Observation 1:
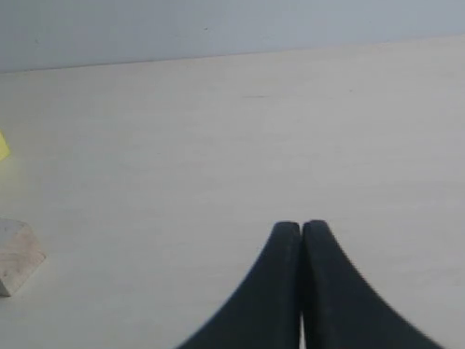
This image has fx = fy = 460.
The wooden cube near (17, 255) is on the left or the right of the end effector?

Measured against the claw, the wooden cube near (17, 255) lies left.

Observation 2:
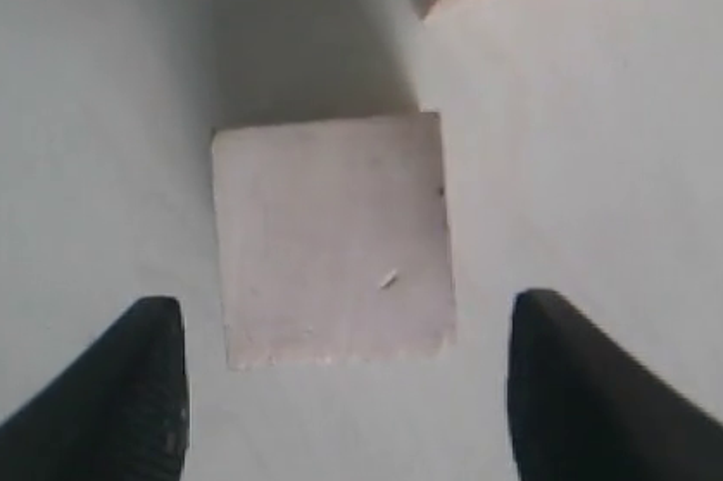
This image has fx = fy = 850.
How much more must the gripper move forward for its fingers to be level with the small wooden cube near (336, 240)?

Only counting the approach direction, the small wooden cube near (336, 240) is forward of the fingertip plane by 0.025 metres.

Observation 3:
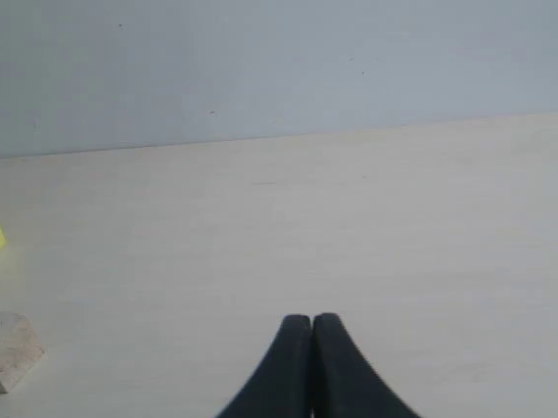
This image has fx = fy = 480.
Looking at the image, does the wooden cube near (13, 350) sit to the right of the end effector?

No.

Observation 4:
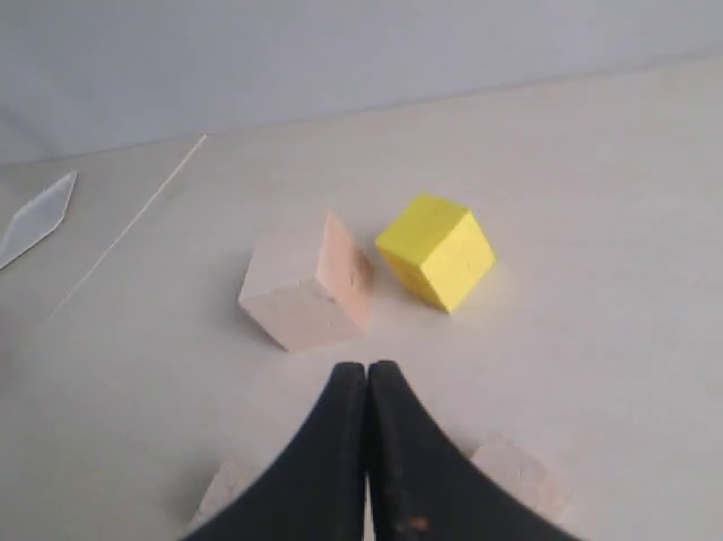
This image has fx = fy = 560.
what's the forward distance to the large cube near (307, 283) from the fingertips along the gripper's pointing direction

Measured along the approach axis, the fingertips are short of the large cube near (307, 283) by 0.303 metres.

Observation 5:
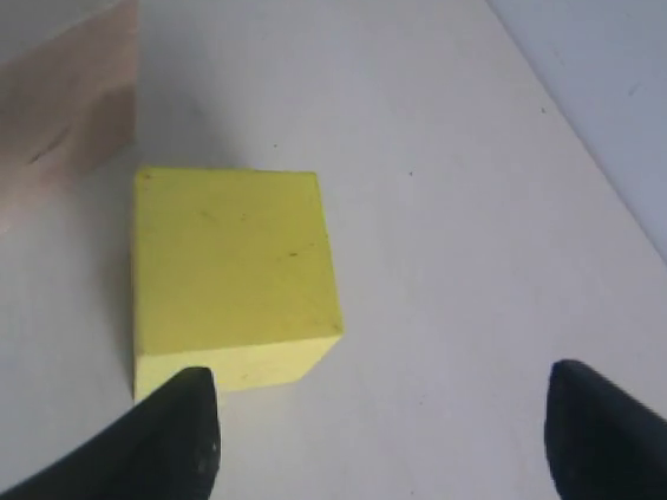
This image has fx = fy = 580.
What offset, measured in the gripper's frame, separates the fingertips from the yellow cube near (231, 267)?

The three-part move needed to put the fingertips on the yellow cube near (231, 267) is 0.044 metres to the left, 0.006 metres up and 0.061 metres forward.

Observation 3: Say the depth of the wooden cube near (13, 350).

The wooden cube near (13, 350) lies at roughly 0.342 metres from the camera.

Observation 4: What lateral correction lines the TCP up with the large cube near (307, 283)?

Relative to the jaws, the side-to-side position of the large cube near (307, 283) is 0.039 metres to the left.

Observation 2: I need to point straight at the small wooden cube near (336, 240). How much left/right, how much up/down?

Lining the jaws up with the small wooden cube near (336, 240) requires a translation of 0.002 metres to the left and 0.005 metres up.

